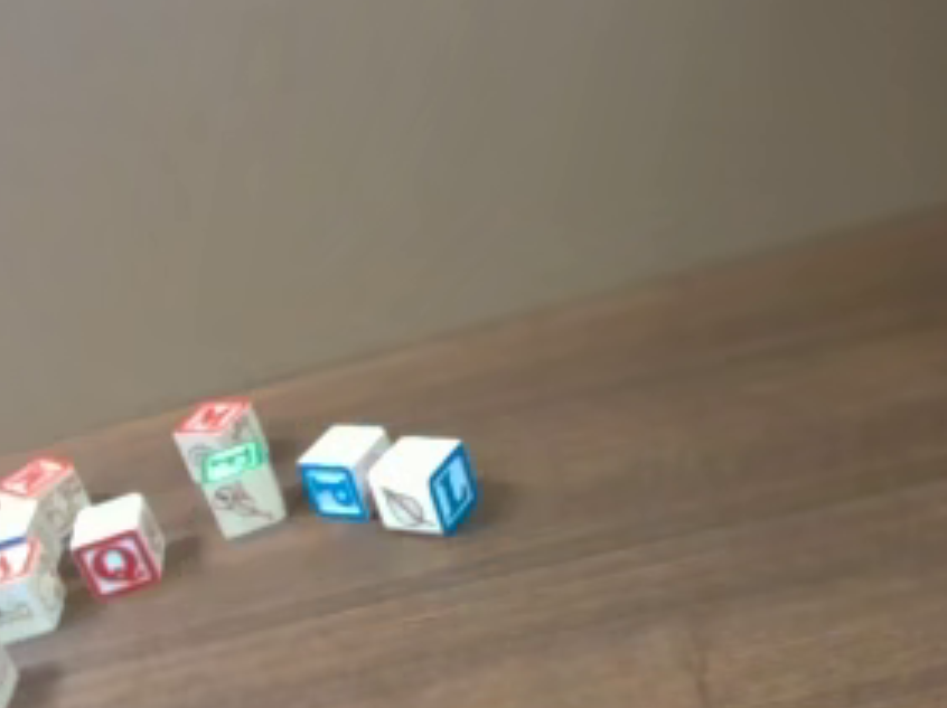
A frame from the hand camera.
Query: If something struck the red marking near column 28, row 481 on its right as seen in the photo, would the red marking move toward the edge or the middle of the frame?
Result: The edge
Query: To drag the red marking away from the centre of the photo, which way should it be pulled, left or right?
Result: Left
